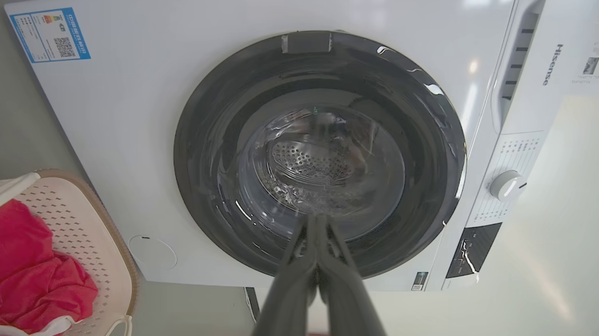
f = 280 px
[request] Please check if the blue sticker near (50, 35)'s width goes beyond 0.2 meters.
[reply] no
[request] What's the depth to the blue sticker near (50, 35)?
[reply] Its depth is about 455 millimeters.
